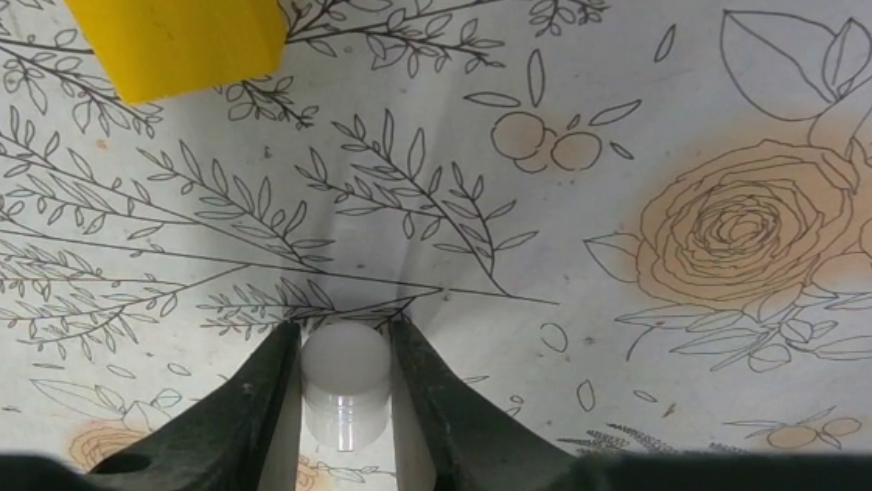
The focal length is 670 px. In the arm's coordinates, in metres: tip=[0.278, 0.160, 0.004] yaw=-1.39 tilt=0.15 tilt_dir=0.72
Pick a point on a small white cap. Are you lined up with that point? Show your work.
Small white cap: at (345, 351)
Where the gripper would land: (346, 334)
Error right in the image ≈ 0.001 m
Error up in the image ≈ 0.003 m
Image right, in the arm's axes = (cos(yaw), sin(yaw)) = (cos(-1.39), sin(-1.39)) = (0.180, -0.984)
Image up, in the arm's axes = (-sin(yaw), cos(yaw)) = (0.984, 0.180)
Move = error right × image right + error up × image up = 0.001 × (0.180, -0.984) + 0.003 × (0.984, 0.180) = (0.003, 0.000) m
Goal = tip + move = (0.278, 0.160) + (0.003, 0.000) = (0.281, 0.160) m
Distance to move = √(0.003² + 0.000²) = 0.003 m
Lined up (within 0.02 m)? 0.003 < 0.02, so yes
